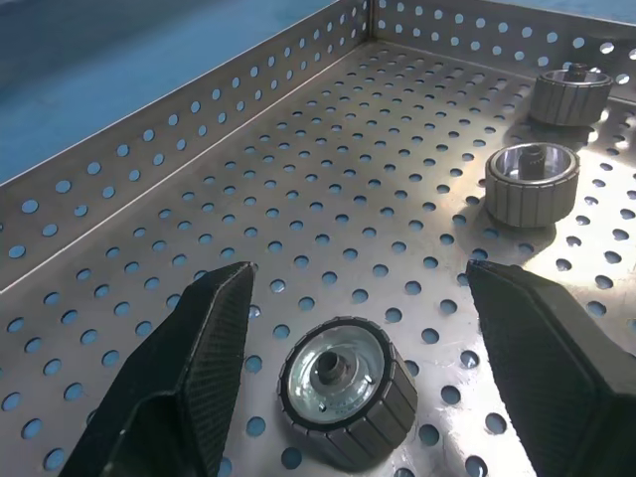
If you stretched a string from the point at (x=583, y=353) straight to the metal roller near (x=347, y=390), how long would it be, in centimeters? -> approx 6.7 cm
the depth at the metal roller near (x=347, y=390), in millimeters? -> That's 114 mm.
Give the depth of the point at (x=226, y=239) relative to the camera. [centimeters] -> The point at (x=226, y=239) sits about 18.6 cm away.
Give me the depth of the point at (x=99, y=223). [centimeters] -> Its depth is about 19.9 cm.
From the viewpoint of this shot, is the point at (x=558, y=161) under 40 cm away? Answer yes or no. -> Yes
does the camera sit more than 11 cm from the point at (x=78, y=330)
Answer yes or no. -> Yes
